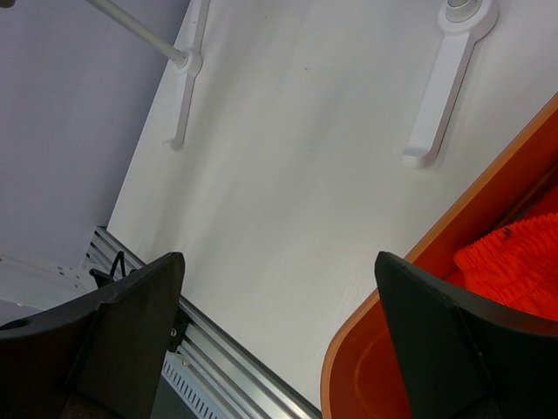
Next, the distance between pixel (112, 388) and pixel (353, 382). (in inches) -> About 8.7 inches.
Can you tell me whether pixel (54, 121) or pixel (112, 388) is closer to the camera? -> Pixel (112, 388).
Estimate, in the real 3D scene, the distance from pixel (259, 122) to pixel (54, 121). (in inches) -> About 17.3 inches.
